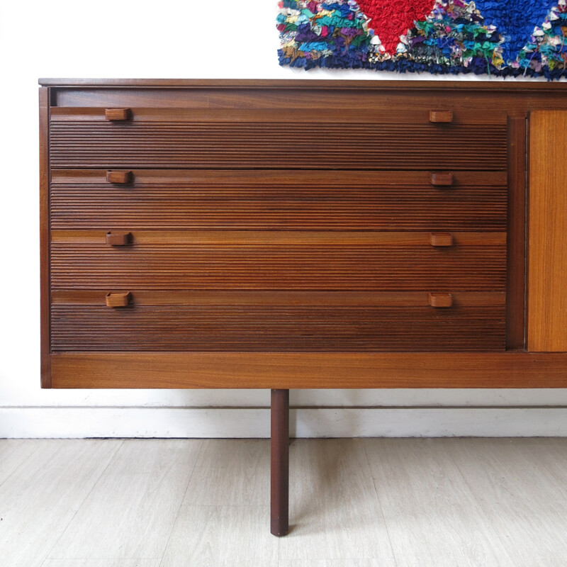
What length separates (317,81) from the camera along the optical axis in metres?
1.07

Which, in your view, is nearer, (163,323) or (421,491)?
(163,323)

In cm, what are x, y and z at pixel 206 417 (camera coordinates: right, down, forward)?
(-26, 45, 165)

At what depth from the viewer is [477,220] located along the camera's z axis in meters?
1.10

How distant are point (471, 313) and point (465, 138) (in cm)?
39

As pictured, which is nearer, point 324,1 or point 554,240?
point 554,240

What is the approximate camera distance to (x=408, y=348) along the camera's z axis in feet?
3.62

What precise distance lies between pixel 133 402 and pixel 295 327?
0.83 m

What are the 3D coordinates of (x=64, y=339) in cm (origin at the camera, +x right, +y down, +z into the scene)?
(-49, 13, 110)

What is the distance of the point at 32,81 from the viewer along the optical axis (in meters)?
1.57

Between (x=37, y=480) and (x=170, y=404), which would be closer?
(x=37, y=480)

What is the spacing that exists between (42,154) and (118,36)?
69cm

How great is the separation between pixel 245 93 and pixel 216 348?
569 millimetres

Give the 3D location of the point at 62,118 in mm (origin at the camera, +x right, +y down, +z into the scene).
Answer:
(-483, -362, 1072)

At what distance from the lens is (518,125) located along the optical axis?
111 cm

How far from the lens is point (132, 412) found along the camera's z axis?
5.41 feet

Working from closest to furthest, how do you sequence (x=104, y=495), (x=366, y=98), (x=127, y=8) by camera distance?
(x=366, y=98), (x=104, y=495), (x=127, y=8)

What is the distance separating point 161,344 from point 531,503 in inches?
40.5

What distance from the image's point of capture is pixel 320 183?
1082mm

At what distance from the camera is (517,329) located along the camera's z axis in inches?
44.5

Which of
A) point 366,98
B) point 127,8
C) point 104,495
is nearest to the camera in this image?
point 366,98

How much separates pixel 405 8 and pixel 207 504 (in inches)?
60.6

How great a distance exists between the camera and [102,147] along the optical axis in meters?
1.08
